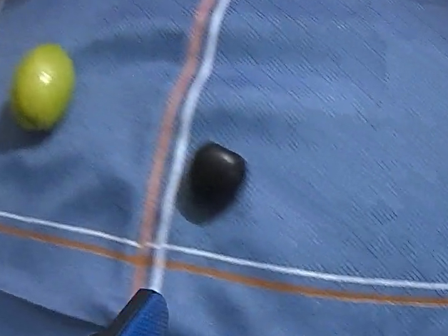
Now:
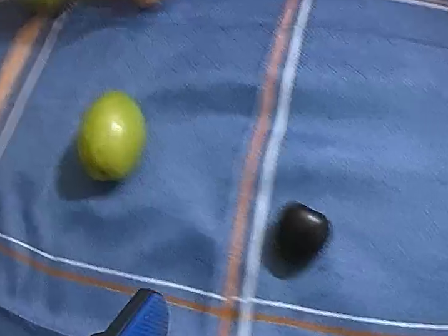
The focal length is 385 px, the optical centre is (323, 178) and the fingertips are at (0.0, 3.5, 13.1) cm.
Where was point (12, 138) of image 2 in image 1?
out of view
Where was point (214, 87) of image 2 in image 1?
[143, 35]
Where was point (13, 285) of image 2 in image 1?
out of view
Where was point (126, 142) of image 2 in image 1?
[53, 90]
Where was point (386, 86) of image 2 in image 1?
[320, 30]
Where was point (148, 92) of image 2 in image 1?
[82, 44]
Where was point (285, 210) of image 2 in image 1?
[199, 150]
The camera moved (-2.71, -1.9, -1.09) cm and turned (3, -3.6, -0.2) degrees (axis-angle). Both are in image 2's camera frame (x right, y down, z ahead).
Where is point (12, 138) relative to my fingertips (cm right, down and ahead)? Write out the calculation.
In image 1: out of view, so can't triangulate
Depth ≈ 20.0 cm
Right of the camera ≈ -21.4 cm
Down from the camera ≈ -2.8 cm
From the fingertips = (right, down, depth) - fingertips = (-21.4, -2.8, 20.0) - (0.0, 3.5, 13.1) = (-21.4, -6.3, 6.9) cm
Is that point where the fingertips would close? no
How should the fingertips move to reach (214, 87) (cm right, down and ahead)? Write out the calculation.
In image 1: (143, 35)
Lens distortion: too large to triangulate
Depth ≈ 21.9 cm
Right of the camera ≈ -6.5 cm
Down from the camera ≈ -5.5 cm
From the fingertips = (right, down, depth) - fingertips = (-6.5, -5.5, 21.9) - (0.0, 3.5, 13.1) = (-6.5, -9.0, 8.8) cm
Is that point where the fingertips would close? no
